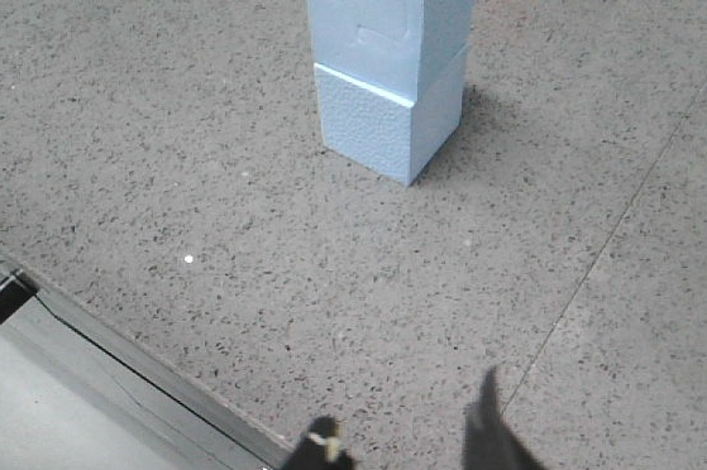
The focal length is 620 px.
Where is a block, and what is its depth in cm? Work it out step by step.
Pixel: (381, 129)
Edges: (321, 128), (459, 113)
Size in pixels = √((459 - 321)² + (128 - 113)²) = 139 px
Actual size ≈ 8.1 cm
Distance from the camera = focal length × actual size / size in pixels = 620 × 8.1 / 139 = 36.1 cm
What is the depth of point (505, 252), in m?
0.33
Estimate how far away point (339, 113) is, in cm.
33.9
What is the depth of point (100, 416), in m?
1.17
